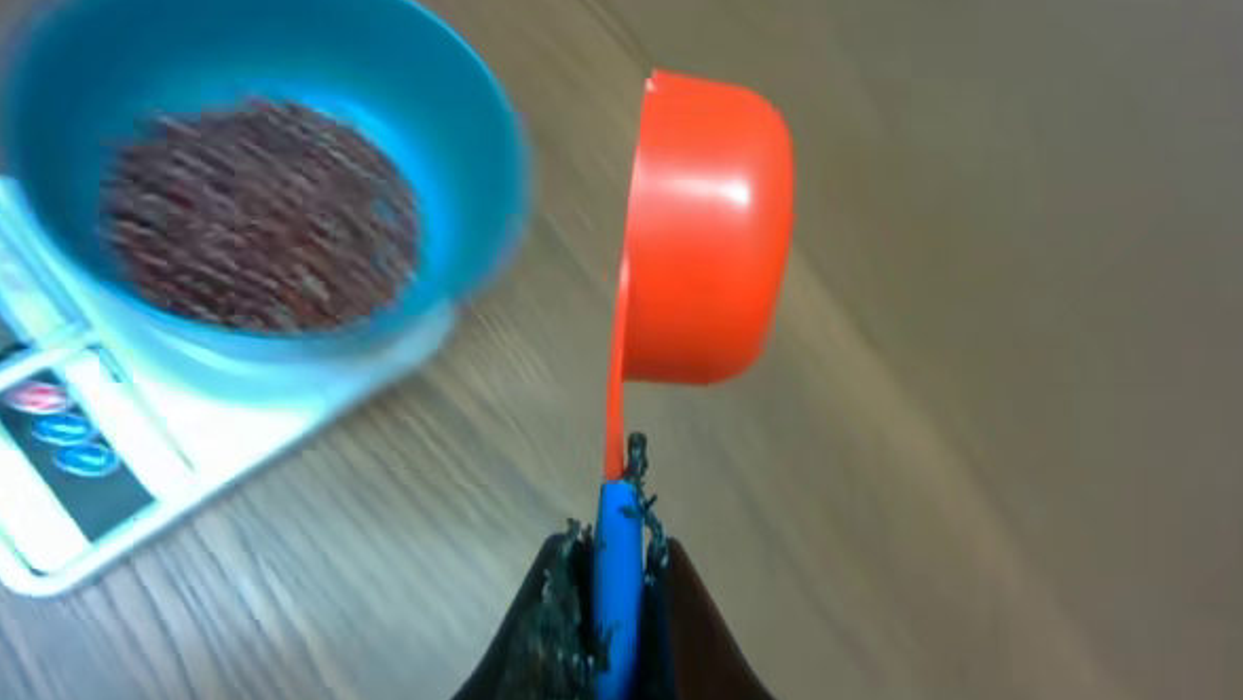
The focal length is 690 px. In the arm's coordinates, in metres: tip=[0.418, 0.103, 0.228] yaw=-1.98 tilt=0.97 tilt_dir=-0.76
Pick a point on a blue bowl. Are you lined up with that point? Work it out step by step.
Blue bowl: at (191, 30)
Going straight down, the gripper lands at: (379, 627)
Offset right in the image: about -0.119 m
Offset up in the image: about 0.213 m
Image right, in the arm's axes = (cos(yaw), sin(yaw)) = (cos(-1.98), sin(-1.98)) = (-0.398, -0.917)
Image up, in the arm's axes = (-sin(yaw), cos(yaw)) = (0.917, -0.398)
Move = offset right * image right + offset up * image up = -0.119 * (-0.398, -0.917) + 0.213 * (0.917, -0.398) = (0.243, 0.024) m
Target = tip + move = (0.418, 0.103) + (0.243, 0.024) = (0.661, 0.127) m
Length of the move = sqrt(0.243^2 + 0.024^2) = 0.244 m
Lined up (within 0.02 m)? 0.244 >= 0.02, so no
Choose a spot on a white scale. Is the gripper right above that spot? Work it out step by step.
White scale: at (121, 421)
Going straight down, the gripper lands at: (379, 627)
Offset right in the image: about -0.107 m
Offset up in the image: about 0.067 m
Image right, in the arm's axes = (cos(yaw), sin(yaw)) = (cos(-1.98), sin(-1.98)) = (-0.398, -0.917)
Image up, in the arm's axes = (-sin(yaw), cos(yaw)) = (0.917, -0.398)
Move = offset right * image right + offset up * image up = -0.107 * (-0.398, -0.917) + 0.067 * (0.917, -0.398) = (0.104, 0.071) m
Target = tip + move = (0.418, 0.103) + (0.104, 0.071) = (0.522, 0.174) m
Length of the move = sqrt(0.104^2 + 0.071^2) = 0.126 m
Lined up (within 0.02 m)? 0.126 >= 0.02, so no
